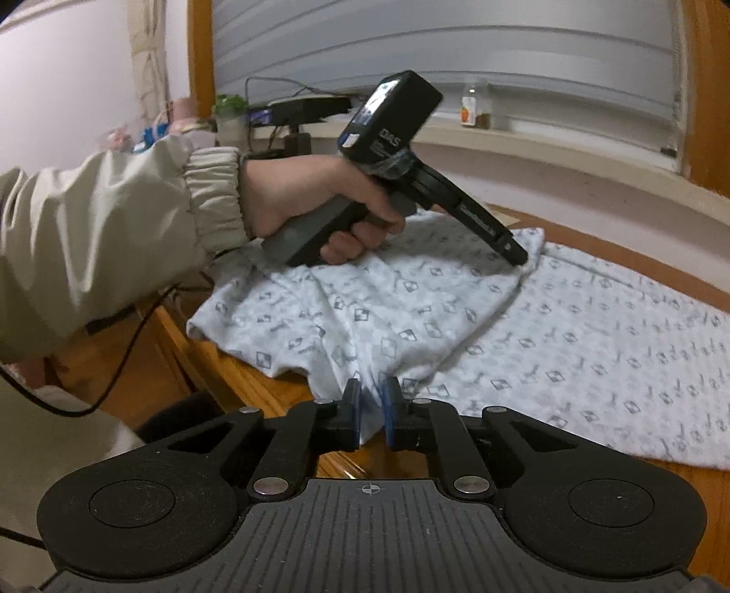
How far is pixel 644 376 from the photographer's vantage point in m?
0.174

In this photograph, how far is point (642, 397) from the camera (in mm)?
161

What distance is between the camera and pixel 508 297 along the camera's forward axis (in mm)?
255

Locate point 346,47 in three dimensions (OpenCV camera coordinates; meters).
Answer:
(-0.058, -0.547, 0.582)

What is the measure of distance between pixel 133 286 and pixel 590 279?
40.6cm

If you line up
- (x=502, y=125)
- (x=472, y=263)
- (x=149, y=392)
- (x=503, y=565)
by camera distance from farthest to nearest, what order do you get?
(x=149, y=392) > (x=502, y=125) > (x=472, y=263) > (x=503, y=565)

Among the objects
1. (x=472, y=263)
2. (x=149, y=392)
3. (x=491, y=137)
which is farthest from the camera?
(x=149, y=392)

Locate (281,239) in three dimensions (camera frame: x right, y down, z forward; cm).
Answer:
(-7.5, -5.3, 27.1)

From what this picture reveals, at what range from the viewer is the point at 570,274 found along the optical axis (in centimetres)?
28.2

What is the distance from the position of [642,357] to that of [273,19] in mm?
1054

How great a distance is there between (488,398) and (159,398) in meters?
1.358

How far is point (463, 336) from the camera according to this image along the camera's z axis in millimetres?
214

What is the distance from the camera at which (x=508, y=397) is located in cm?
17.9

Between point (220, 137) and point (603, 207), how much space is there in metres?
0.860

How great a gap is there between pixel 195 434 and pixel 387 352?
12.4 cm

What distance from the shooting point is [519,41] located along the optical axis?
14.58 inches

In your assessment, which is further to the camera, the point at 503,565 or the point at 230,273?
the point at 230,273

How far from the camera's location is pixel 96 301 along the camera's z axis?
0.710 ft

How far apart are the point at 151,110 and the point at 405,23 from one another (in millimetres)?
1367

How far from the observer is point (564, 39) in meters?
0.325

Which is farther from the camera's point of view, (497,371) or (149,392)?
(149,392)

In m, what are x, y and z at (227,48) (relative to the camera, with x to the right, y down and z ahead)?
(-0.502, -0.879, 0.859)
